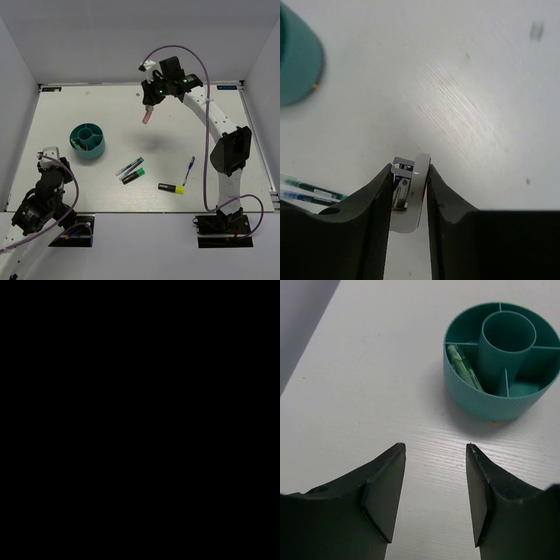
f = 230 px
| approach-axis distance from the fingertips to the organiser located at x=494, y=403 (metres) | 0.104 |
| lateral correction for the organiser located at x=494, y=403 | right |
